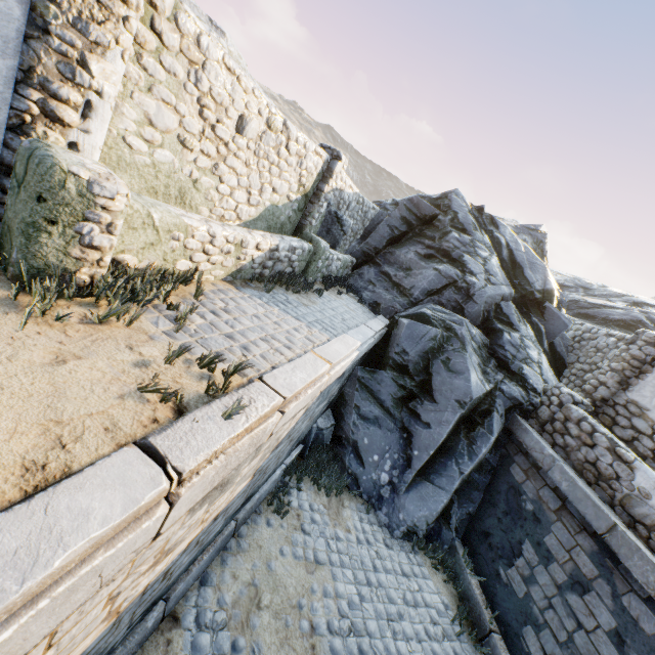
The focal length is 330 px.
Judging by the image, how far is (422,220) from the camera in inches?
449

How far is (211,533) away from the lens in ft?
14.2

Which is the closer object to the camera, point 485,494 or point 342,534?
point 342,534

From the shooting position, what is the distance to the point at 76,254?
3.08 m

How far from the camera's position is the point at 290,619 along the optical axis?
15.8ft

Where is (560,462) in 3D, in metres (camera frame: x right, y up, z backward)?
(4.77, -2.75, -6.70)

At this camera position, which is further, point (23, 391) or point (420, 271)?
point (420, 271)

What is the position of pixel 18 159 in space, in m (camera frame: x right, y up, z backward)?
(-2.65, 1.44, -2.81)

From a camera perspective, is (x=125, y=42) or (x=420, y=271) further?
(x=420, y=271)

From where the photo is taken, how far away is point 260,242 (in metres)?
6.07

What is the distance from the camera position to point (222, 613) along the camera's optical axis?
4.46m

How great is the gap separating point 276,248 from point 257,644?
6.29 m

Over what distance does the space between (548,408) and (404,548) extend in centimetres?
463

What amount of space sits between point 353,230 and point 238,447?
37.0 feet

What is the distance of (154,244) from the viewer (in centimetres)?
397

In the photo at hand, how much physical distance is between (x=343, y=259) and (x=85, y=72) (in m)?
8.22

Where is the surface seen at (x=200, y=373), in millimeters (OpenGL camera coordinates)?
(-1240, -443, -3188)

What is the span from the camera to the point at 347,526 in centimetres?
681

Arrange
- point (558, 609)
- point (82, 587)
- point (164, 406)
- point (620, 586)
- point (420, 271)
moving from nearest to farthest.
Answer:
1. point (82, 587)
2. point (164, 406)
3. point (620, 586)
4. point (558, 609)
5. point (420, 271)

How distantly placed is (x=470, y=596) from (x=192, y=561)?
222 inches

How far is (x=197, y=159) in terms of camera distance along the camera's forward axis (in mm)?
4867

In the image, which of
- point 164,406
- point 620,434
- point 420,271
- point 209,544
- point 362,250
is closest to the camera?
point 164,406

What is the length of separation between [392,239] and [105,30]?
9.80m
